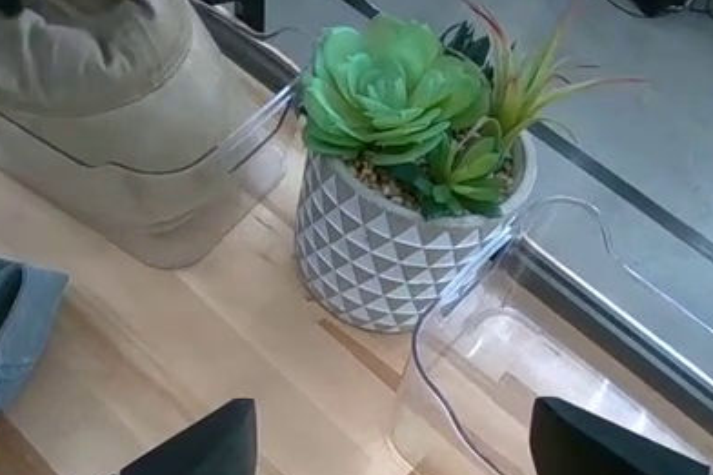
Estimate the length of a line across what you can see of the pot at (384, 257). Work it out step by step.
Actual size ≈ 14.0 cm
Edge pixels: (295, 248), (509, 228)
Apparent size = √((509 − 295)² + (248 − 228)²) = 215 px
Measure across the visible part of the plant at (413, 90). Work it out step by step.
Actual size ≈ 9.4 cm
Edge pixels: (304, 90), (486, 90)
Apparent size = 486 − 304 = 182 px
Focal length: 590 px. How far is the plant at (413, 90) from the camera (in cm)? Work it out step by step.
Depth = focal length × actual size ÷ apparent size = 590 × 9.4 ÷ 182 = 30.5 cm
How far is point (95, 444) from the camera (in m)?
0.34
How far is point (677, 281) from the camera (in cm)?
160.4
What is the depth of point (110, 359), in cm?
37.1
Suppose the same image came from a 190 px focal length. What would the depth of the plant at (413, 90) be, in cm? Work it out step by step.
Depth = focal length × actual size ÷ apparent size = 190 × 9.4 ÷ 182 = 9.8 cm
